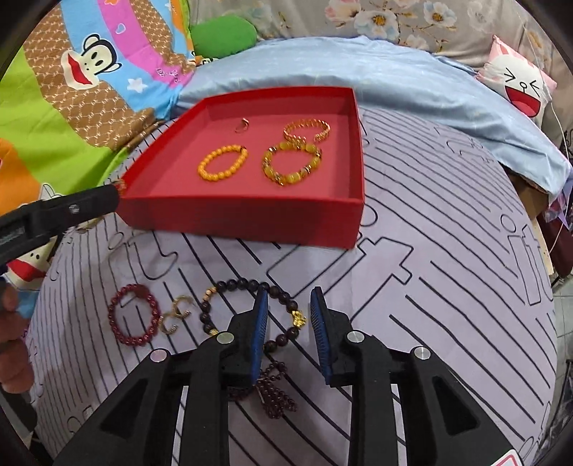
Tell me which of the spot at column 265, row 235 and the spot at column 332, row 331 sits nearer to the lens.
the spot at column 332, row 331

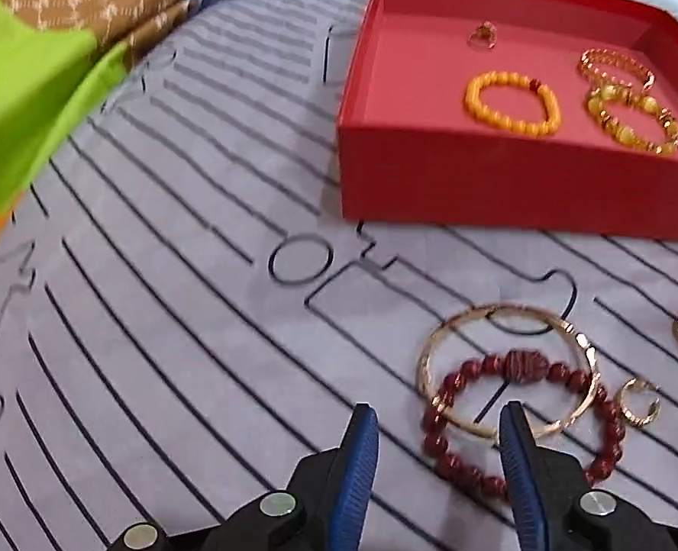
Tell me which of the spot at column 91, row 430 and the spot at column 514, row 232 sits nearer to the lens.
the spot at column 91, row 430

